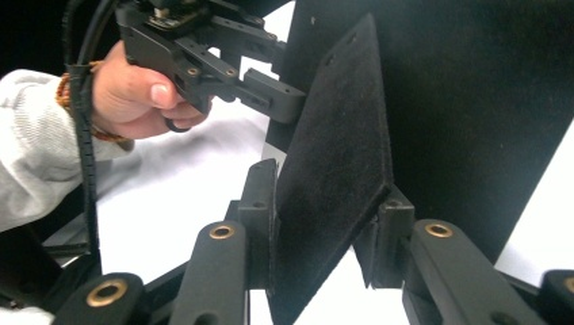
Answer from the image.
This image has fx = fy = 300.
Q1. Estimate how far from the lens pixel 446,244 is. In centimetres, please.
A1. About 6 centimeters

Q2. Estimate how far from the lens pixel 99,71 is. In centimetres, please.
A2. About 22 centimeters

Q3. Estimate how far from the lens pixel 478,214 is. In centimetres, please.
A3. About 13 centimeters

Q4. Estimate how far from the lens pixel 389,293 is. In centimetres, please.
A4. About 14 centimeters

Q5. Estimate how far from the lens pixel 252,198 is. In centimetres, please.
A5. About 8 centimeters

